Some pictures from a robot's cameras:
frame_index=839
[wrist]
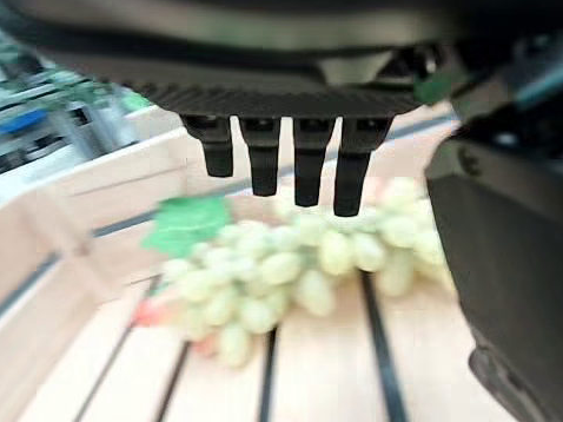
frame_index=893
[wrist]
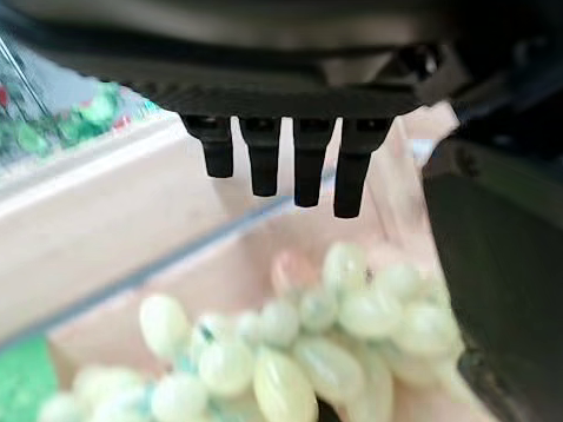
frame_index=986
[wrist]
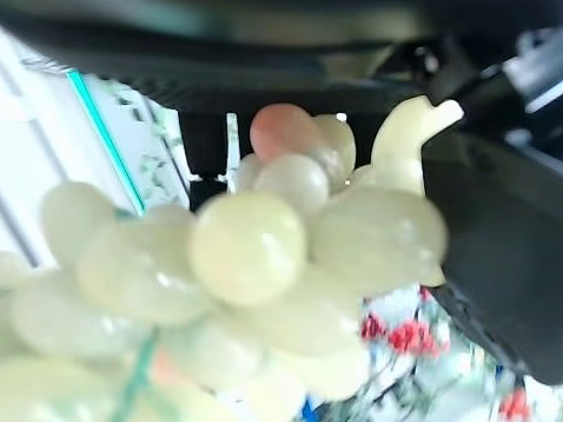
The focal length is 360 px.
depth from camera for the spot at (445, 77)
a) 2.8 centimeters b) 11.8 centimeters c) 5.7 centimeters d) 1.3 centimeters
c) 5.7 centimeters
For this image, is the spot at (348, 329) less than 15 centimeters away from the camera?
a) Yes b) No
a) Yes
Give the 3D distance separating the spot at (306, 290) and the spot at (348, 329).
1.2 centimeters
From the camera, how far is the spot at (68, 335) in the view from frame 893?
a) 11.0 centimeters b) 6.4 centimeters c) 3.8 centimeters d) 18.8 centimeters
d) 18.8 centimeters
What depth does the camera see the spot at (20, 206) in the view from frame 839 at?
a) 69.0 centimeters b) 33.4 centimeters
b) 33.4 centimeters
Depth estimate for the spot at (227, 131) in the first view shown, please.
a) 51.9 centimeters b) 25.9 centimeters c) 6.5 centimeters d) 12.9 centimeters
d) 12.9 centimeters
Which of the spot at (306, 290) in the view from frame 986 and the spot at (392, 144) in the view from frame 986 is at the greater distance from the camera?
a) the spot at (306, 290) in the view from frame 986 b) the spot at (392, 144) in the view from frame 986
b) the spot at (392, 144) in the view from frame 986
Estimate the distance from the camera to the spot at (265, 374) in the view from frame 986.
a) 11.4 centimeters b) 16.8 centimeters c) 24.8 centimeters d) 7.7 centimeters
d) 7.7 centimeters
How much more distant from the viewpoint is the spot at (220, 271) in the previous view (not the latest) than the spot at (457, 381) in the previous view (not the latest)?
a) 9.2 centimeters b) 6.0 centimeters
a) 9.2 centimeters
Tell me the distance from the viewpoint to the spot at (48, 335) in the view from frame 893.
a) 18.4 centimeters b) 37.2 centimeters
a) 18.4 centimeters
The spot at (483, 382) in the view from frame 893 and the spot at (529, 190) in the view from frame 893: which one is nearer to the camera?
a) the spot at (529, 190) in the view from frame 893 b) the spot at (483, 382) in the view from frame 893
a) the spot at (529, 190) in the view from frame 893
